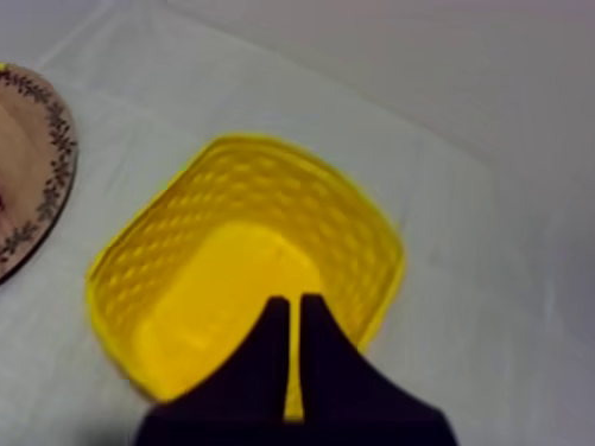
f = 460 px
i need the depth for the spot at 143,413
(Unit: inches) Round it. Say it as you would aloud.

Thirteen inches.

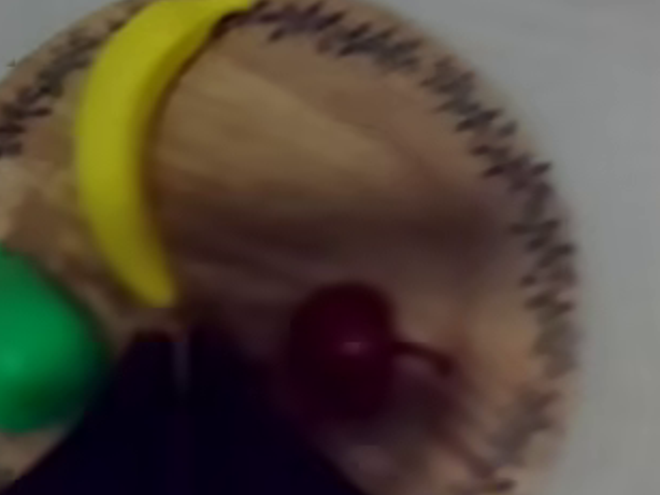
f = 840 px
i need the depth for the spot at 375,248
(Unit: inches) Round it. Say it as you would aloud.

Fourteen inches.

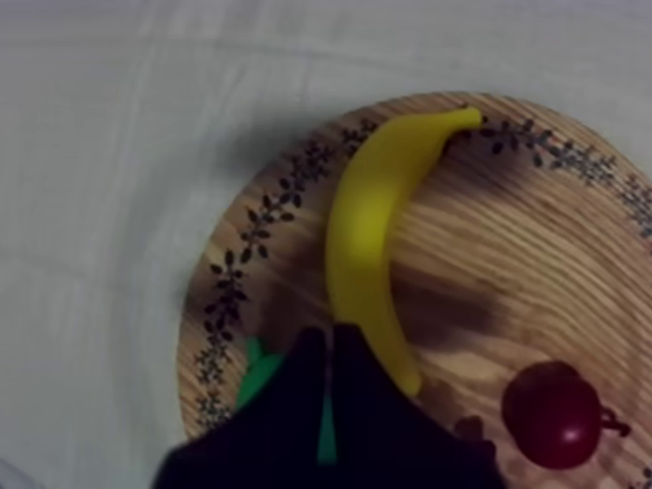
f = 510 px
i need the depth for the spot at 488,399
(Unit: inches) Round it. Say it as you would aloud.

Ten inches.

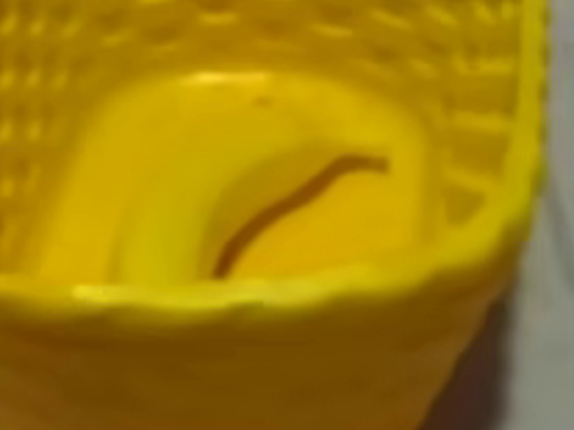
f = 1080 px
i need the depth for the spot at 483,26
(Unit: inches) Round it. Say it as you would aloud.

Fourteen inches.

